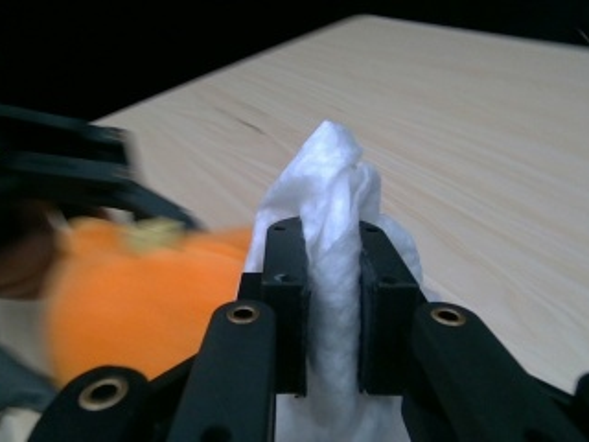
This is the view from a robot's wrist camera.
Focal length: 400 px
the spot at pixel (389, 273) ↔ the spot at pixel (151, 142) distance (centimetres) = 39.4
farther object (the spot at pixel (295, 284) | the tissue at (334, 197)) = tissue at (334, 197)
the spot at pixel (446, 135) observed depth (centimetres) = 35.2
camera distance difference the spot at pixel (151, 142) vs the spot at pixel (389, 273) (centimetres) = 34.3
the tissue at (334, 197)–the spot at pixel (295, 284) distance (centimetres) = 2.8
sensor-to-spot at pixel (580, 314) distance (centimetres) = 20.6
